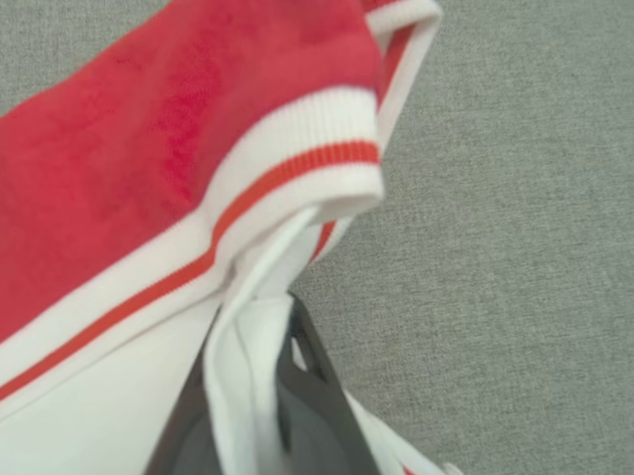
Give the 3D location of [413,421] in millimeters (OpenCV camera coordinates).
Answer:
(32, 62, 168)

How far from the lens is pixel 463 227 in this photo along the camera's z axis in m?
0.193

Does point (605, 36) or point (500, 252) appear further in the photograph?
point (605, 36)

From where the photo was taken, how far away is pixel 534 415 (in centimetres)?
17.5

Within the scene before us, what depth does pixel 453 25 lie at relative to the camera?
22.6 cm

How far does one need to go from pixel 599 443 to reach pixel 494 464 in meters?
0.038

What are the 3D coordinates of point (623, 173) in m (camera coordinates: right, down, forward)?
(0.121, -0.025, 0.215)

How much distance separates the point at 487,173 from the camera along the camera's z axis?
0.203 metres

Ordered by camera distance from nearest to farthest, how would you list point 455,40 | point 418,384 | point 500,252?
point 418,384
point 500,252
point 455,40

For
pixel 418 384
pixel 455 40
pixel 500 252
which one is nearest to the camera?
pixel 418 384

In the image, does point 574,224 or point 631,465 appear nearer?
point 631,465

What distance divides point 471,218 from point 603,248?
52mm

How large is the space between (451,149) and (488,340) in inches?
2.94

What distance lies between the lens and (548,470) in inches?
6.70

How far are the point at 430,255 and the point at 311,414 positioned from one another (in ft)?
0.403

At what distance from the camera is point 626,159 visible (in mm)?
217

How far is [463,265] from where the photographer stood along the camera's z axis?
188mm

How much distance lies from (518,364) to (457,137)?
3.50 inches

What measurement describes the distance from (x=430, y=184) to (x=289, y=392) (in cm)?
13.6

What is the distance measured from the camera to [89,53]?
190 millimetres

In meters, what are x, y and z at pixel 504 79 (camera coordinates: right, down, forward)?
(0.077, -0.065, 0.221)

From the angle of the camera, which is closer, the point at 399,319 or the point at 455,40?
the point at 399,319

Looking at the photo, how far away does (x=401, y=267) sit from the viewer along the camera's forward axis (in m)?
0.184
